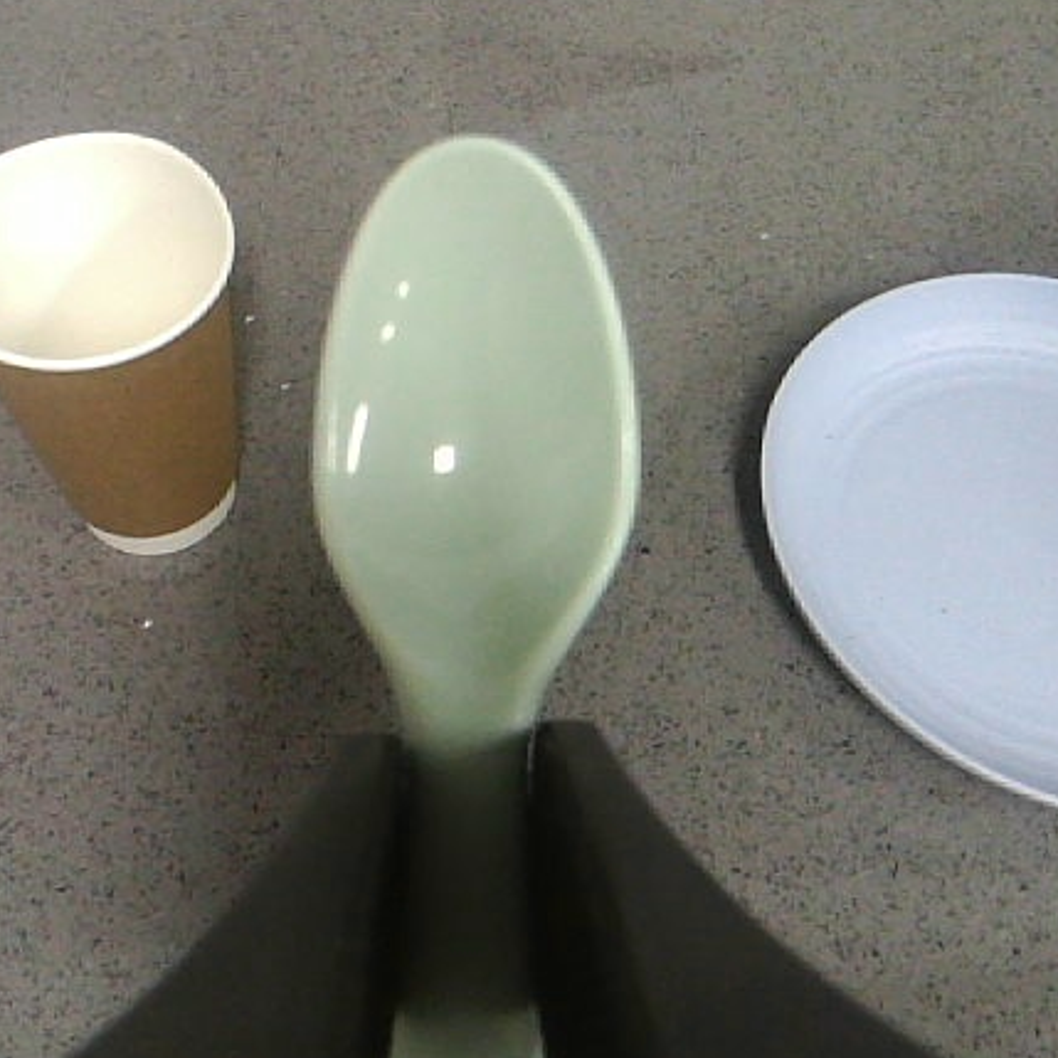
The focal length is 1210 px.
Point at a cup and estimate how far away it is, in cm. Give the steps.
Position in the image: (75, 260)
Edge pixels: (4, 153), (235, 470)
Span in the image = sqrt((235 - 4)^2 + (470 - 153)^2) = 392 px
Physical span ≈ 12.4 cm
Distance = focal length * physical span / span in the image = 1210 * 12.4 / 392 = 38.3 cm
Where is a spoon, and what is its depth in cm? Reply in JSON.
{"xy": [474, 427], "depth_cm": 12.5}
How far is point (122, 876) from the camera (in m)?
0.380
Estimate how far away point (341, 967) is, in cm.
7.6
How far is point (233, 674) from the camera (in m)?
0.416
